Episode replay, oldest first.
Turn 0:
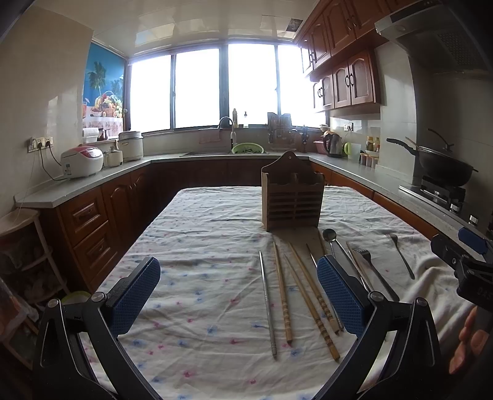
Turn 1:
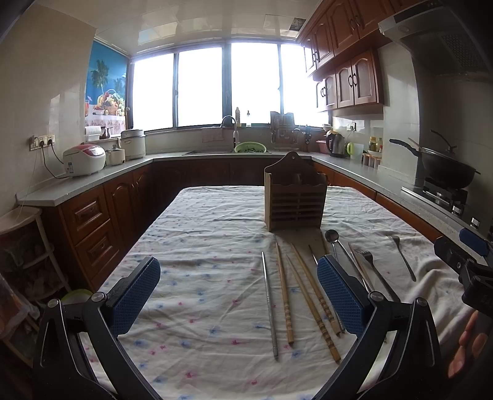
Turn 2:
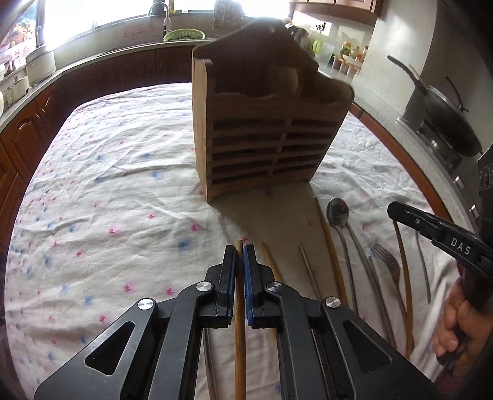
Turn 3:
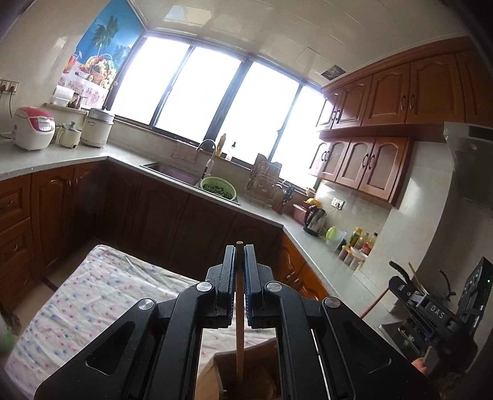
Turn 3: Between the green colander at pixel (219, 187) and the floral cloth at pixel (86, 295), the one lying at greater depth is the green colander.
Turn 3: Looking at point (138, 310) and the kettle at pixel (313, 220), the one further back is the kettle at pixel (313, 220).
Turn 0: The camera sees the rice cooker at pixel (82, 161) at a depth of 36.3 inches.
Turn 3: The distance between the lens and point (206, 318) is 2.5 inches.
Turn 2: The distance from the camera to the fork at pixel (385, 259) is 7.1 inches.
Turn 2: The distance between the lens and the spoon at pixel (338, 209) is 7.9 inches.
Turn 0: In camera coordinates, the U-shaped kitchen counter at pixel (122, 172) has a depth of 45.9 inches.
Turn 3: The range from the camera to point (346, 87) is 51.9 inches.
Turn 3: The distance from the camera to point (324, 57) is 46.5 inches.
